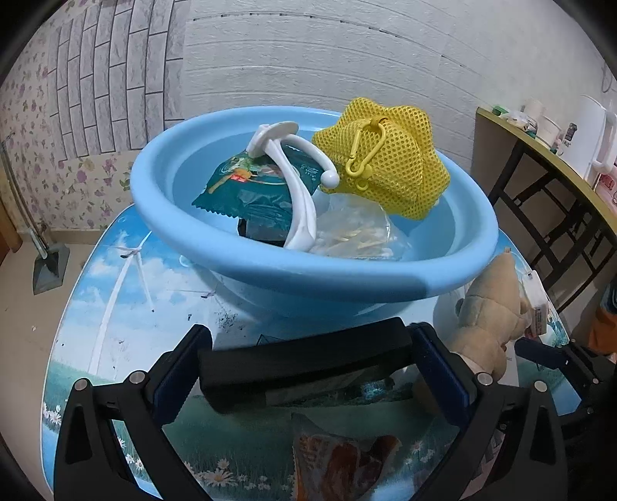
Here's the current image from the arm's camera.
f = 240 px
Prompt: How far apart, point to point, are the orange snack packet at [339, 459] and the blue basin at [309, 270] (m)?
Response: 0.086 m

Prompt: what is the distance from camera to the white plastic hook at [293, 185] minus the distance to the blue basin at [309, 270]
Answer in m.
Response: 0.033 m

Prompt: Of the two, the orange snack packet at [339, 459] and the table at [116, 308], which is closest to the camera?
Response: the orange snack packet

Prompt: Could you work out the distance between the white plastic hook at [293, 185] and the black rectangular block at [305, 360] (m)?
Response: 0.071 m

Prompt: Looking at this photo, is the surface at [441, 392] farther from the camera than the surface at [108, 282]?
Response: no

Prompt: depth of the green snack packet at [251, 189]
Answer in m.
Response: 0.096 m

Prompt: Let me know the depth of the surface at [331, 251]. Answer in m.
Response: 0.136 m

Prompt: Depth reading at the surface at [198, 238] (m)?
Response: 0.066 m

